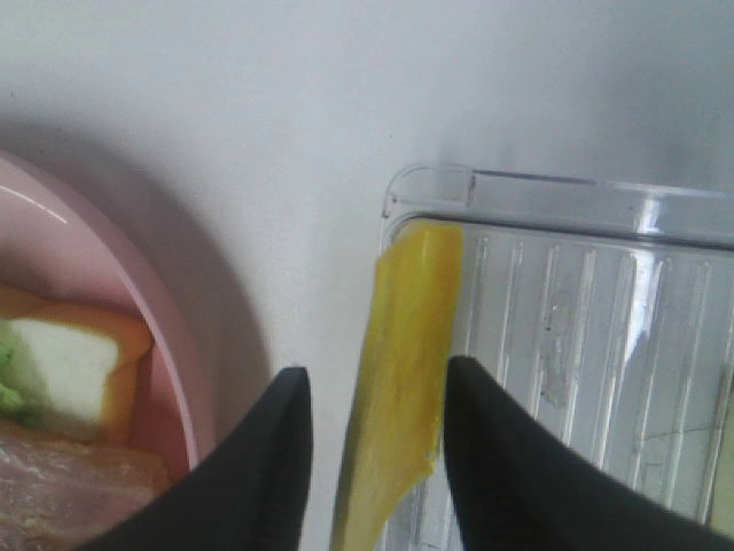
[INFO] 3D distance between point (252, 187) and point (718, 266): 15.0 cm.
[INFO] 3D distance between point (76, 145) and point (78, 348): 7.1 cm.
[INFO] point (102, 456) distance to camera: 18.0 cm.
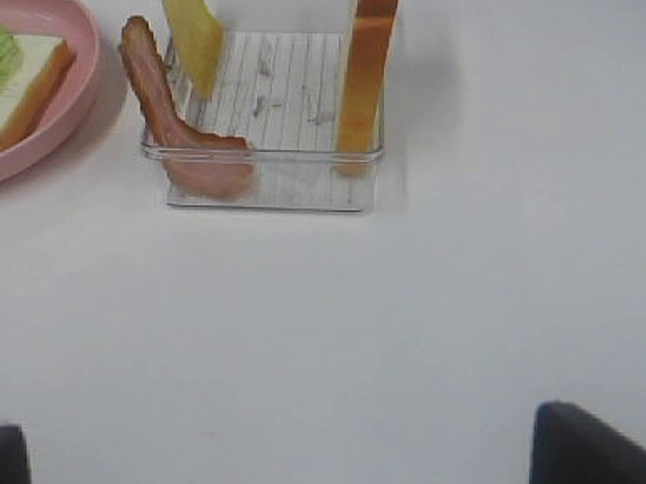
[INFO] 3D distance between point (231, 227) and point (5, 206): 13.5 cm.
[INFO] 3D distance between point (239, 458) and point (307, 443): 3.2 cm.
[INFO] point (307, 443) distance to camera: 38.2 cm.
